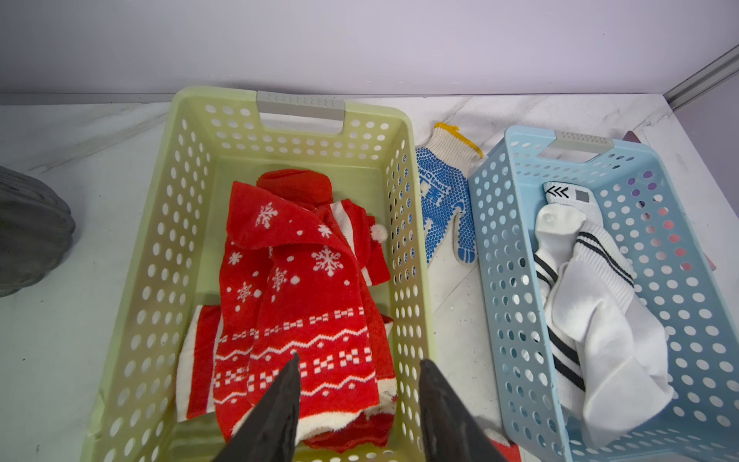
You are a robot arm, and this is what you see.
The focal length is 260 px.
Estimate the true distance between the spot at pixel [323, 250] and the spot at pixel [514, 255].
=> Roughly 18.0 cm in a straight line.
please estimate depth for the spot at pixel [465, 247]
=> The depth is 30.6 cm.
Is the spot at pixel [268, 66] located more distant from the camera compared to the spot at pixel [150, 314]?
=> Yep.
At what distance from the camera does the spot at pixel [214, 361] appear?
=> That's 20.6 cm.
